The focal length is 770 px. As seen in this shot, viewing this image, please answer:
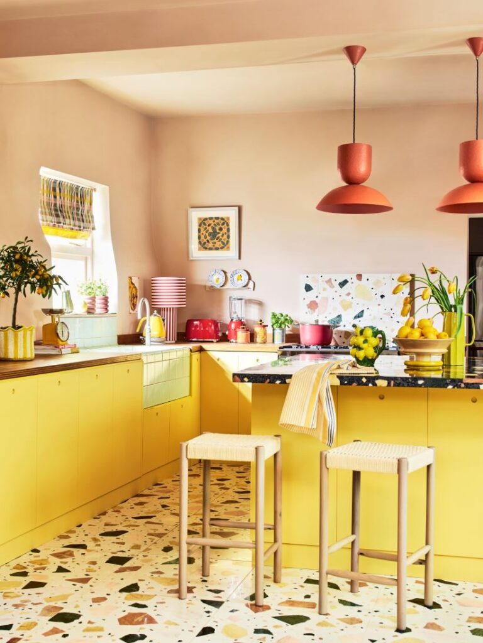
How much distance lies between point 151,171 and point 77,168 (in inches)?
56.0

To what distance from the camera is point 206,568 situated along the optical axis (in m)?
3.48

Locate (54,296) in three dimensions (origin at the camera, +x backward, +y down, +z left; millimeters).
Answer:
(-5570, -179, 1349)

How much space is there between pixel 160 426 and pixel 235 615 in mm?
2544

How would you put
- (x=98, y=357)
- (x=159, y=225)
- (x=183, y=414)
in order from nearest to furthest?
1. (x=98, y=357)
2. (x=183, y=414)
3. (x=159, y=225)

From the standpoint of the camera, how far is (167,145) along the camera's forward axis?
7008mm

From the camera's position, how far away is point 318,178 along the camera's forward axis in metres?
6.66

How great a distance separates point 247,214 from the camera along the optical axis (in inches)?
269

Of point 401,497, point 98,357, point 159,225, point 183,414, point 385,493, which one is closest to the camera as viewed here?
point 401,497

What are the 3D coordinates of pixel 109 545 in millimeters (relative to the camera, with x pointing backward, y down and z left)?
(-3957, 1152, 675)

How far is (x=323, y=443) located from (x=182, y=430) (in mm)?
2526

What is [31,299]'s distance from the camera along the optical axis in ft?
16.5

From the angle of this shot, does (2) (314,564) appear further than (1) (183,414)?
No

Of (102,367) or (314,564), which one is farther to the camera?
(102,367)

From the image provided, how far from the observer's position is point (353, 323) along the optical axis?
6582mm

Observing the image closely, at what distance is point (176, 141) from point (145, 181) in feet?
1.54

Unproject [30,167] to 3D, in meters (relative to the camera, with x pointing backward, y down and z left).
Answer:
(-5.08, -1.02, 1.39)

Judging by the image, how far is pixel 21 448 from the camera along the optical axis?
12.4 feet

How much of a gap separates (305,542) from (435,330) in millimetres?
1182

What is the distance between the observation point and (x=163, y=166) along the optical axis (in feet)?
23.0

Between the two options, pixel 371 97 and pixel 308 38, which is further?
pixel 371 97

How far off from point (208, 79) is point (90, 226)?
56.8 inches

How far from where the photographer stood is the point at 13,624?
116 inches
